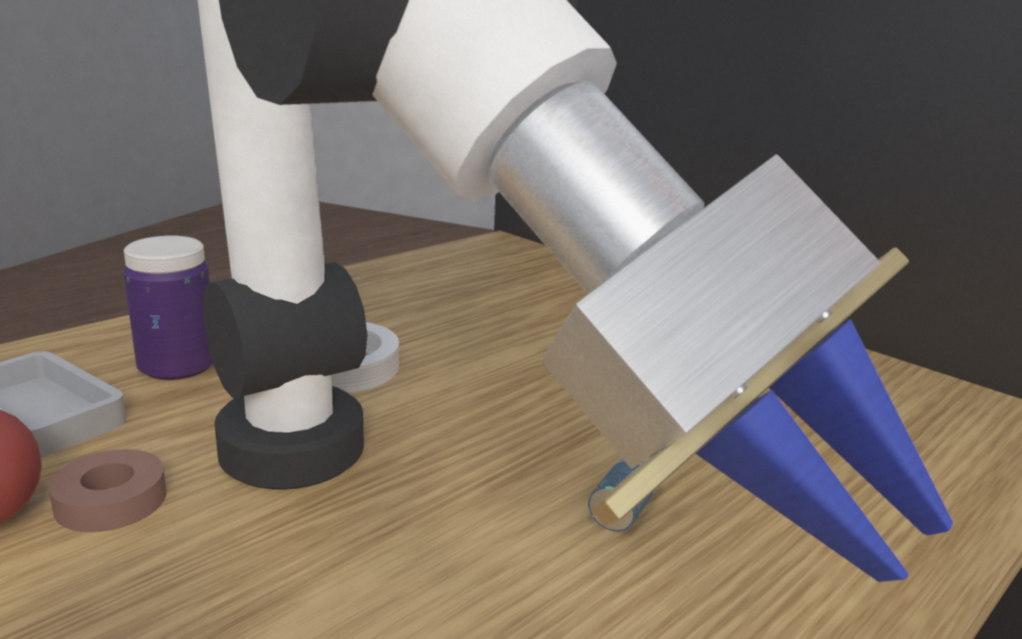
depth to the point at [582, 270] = 22.7 cm
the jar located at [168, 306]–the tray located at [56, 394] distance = 11.3 cm
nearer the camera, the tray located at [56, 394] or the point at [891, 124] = the tray located at [56, 394]
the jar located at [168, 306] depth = 68.0 cm
